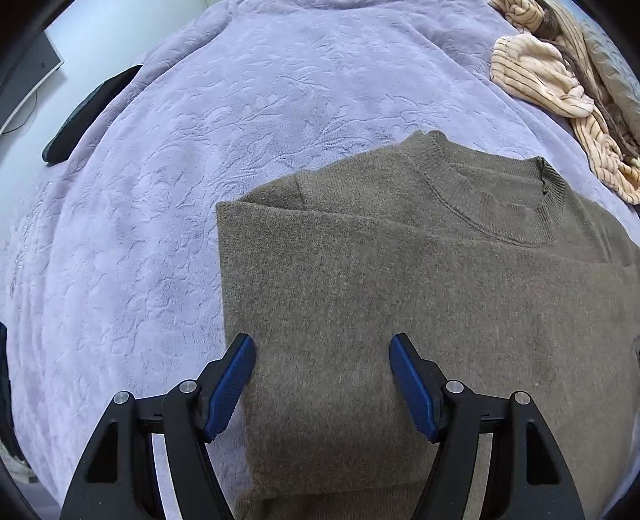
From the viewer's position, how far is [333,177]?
5.53 inches

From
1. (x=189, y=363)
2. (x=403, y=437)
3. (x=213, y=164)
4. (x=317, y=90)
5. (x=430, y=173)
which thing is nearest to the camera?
(x=403, y=437)

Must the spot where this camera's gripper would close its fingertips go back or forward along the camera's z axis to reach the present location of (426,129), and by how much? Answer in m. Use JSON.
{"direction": "forward", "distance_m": 0.036}

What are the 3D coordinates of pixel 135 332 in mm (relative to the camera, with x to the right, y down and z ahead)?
(-119, 39, 122)

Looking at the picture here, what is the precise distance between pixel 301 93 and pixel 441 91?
0.492ft

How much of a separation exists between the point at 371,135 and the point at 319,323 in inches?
5.63

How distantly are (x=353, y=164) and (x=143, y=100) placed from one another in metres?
0.373

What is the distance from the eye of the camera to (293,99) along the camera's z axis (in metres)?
0.188

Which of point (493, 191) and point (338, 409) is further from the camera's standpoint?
point (493, 191)

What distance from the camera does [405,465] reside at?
0.090 meters

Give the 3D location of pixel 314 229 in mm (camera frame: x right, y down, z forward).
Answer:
(-3, -22, 126)

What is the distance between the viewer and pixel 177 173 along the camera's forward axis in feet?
0.542

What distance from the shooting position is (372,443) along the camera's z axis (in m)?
0.095

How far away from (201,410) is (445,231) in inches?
5.69

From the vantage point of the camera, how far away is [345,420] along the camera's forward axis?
10.0cm

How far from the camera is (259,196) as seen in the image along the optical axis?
0.452 feet

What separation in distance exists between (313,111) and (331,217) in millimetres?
121

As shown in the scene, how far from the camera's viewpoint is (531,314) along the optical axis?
0.109 meters

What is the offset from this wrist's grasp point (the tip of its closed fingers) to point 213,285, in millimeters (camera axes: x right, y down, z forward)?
(-60, -28, 0)

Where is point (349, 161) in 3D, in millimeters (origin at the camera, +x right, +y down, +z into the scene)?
(18, -71, 146)

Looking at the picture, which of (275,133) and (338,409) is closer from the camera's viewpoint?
(338,409)

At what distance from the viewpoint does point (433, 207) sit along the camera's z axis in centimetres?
13.3

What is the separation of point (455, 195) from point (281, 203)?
0.109m

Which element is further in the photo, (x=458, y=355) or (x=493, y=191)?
(x=493, y=191)

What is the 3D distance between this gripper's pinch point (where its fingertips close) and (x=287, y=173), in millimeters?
106

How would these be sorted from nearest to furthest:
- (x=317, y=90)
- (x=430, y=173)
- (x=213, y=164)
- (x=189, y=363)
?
1. (x=189, y=363)
2. (x=430, y=173)
3. (x=213, y=164)
4. (x=317, y=90)

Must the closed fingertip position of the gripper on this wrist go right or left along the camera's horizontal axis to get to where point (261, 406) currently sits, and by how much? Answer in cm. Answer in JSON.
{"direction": "left", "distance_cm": 2.8}
